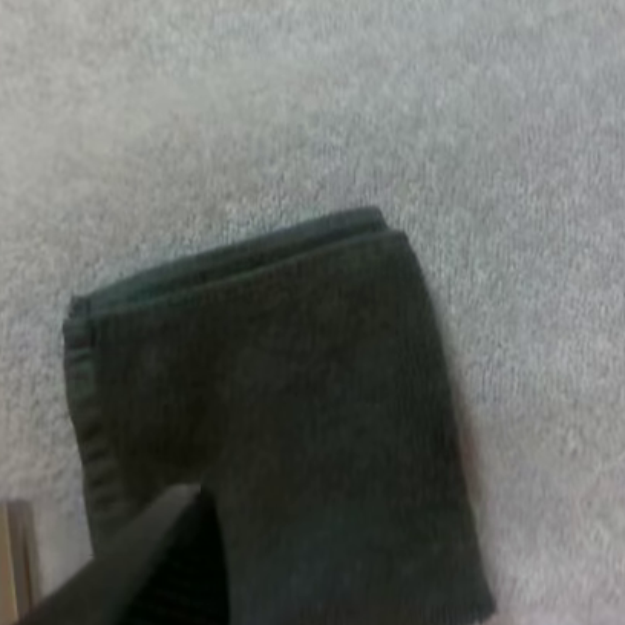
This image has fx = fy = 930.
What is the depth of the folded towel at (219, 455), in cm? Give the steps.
True span ~ 13.7 cm
Edges: (84, 482), (455, 409)
Span in the image = sqrt((455 - 84)**2 + (482 - 409)**2) = 378 px
Distance from the camera = focal length * true span / span in the image = 930 * 13.7 / 378 = 33.7 cm
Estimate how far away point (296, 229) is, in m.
0.345
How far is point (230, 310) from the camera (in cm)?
34.5
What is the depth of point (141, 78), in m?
0.394
